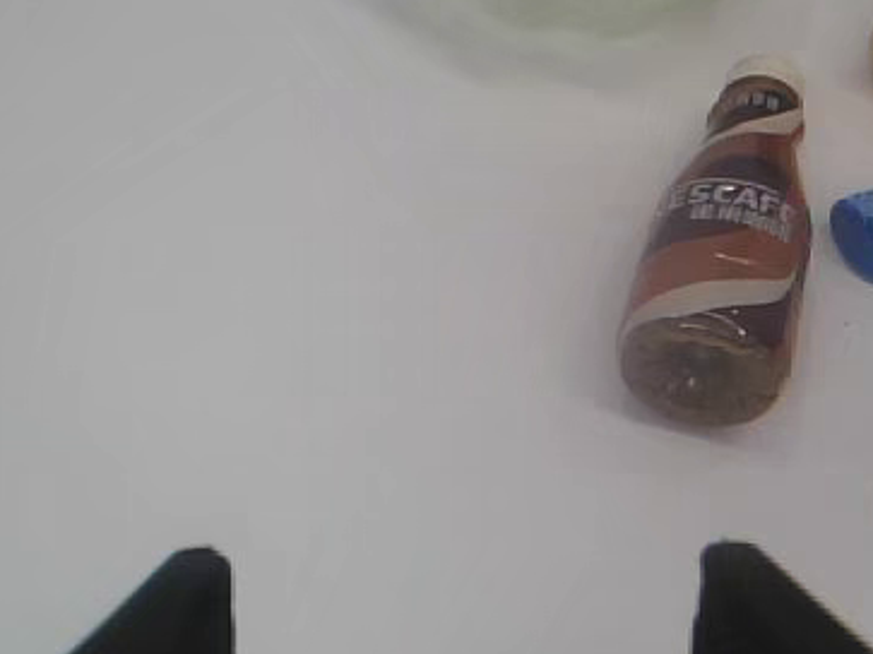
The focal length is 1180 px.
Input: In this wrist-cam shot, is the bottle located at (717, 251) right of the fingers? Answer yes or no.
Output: yes
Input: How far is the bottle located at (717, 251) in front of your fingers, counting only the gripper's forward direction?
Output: approximately 27.3 centimeters
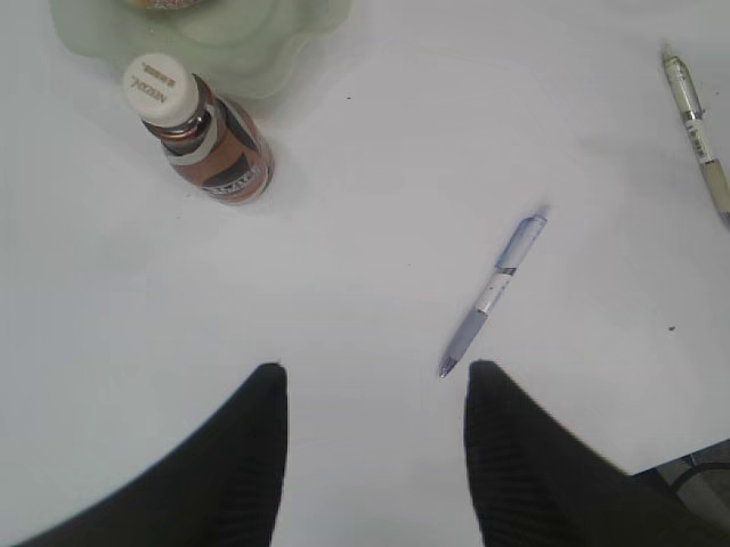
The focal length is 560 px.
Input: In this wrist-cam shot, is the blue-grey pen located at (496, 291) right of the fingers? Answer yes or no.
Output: yes
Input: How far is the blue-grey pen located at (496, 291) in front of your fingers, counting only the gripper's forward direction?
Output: approximately 27.0 centimeters
